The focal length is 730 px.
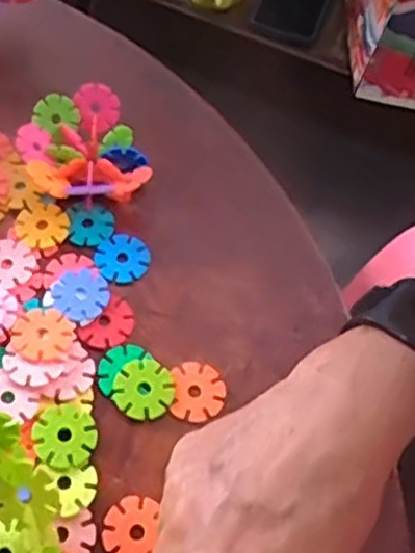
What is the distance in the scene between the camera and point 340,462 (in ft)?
0.94

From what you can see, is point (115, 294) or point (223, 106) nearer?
point (115, 294)

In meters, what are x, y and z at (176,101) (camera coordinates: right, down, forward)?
(-0.021, -0.119, 0.487)

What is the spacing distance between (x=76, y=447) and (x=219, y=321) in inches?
4.13

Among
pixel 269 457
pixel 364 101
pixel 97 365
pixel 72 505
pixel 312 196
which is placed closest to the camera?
pixel 269 457

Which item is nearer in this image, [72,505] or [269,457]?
[269,457]

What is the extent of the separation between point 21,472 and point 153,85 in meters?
0.28

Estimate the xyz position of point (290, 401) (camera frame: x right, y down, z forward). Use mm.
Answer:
(33, 50, 304)

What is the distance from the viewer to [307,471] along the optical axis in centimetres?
28.3

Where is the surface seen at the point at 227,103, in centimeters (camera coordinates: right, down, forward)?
(2.5, -21.7, 90.3)

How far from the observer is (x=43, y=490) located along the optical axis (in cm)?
33.4

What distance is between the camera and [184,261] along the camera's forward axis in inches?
17.17

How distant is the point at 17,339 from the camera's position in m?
0.39

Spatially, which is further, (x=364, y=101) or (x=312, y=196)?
(x=312, y=196)

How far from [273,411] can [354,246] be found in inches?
29.13

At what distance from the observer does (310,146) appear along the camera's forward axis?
0.89m

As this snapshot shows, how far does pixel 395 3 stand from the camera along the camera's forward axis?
0.69 meters

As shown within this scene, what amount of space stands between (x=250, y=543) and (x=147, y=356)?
0.475 feet

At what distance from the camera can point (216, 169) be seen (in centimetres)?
46.2

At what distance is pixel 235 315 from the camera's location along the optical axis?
0.42 metres

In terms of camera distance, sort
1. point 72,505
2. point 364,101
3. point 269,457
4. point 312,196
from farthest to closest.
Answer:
point 312,196
point 364,101
point 72,505
point 269,457

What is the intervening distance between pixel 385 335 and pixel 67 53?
33.4 centimetres

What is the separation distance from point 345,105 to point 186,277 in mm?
435
